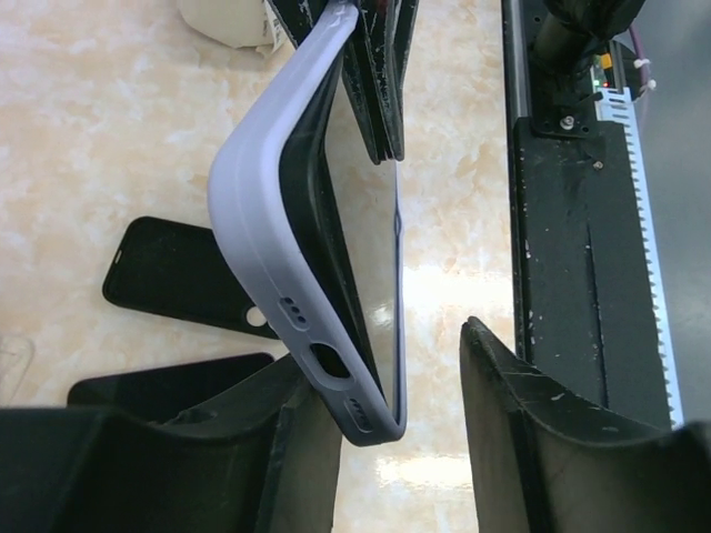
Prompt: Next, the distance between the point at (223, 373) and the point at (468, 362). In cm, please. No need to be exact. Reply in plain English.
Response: Best guess: 28cm.

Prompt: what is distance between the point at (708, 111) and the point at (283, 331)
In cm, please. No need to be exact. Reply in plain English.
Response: roughly 59cm

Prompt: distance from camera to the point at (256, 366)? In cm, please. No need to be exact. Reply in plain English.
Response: Around 37cm.

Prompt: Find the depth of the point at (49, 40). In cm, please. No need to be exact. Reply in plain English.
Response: I'd estimate 47cm.

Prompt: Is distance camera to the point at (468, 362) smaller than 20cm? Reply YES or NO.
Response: YES

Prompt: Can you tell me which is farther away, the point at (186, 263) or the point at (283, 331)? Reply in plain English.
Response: The point at (186, 263).

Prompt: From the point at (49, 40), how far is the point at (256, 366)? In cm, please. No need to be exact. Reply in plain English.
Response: I'd say 37cm.

